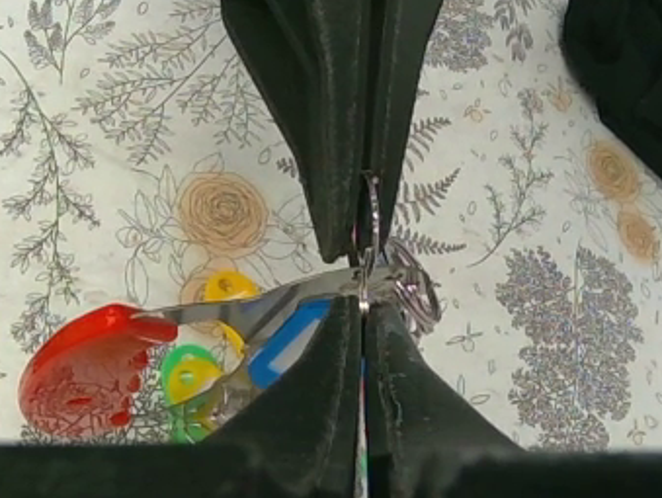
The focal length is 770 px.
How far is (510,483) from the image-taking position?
0.109 ft

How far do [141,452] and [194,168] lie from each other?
300mm

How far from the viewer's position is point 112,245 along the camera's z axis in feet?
0.989

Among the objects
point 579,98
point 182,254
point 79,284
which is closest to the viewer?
point 79,284

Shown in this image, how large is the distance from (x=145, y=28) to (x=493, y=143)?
18.5 cm

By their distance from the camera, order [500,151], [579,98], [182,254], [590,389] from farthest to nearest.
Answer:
1. [579,98]
2. [500,151]
3. [590,389]
4. [182,254]

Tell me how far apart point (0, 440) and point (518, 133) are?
292mm

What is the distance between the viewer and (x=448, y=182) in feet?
1.251

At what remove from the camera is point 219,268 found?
316mm

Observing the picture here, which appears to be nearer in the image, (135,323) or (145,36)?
(135,323)

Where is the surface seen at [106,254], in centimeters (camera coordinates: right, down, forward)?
(-8.6, 0.2, 29.9)

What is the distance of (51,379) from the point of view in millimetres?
178

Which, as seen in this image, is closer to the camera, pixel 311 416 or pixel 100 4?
pixel 311 416

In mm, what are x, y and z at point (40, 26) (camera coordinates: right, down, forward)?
(-123, -95, 326)

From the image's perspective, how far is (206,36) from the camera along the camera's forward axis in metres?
0.359

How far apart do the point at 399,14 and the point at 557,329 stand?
0.844ft

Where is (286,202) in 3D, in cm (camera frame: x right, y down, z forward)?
(-2.0, -2.1, 34.0)

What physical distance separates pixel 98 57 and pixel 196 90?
4.3 centimetres

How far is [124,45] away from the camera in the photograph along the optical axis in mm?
339

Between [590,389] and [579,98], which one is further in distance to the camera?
[579,98]

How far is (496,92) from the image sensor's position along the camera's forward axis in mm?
423

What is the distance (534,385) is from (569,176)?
129mm

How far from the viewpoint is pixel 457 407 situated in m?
0.094
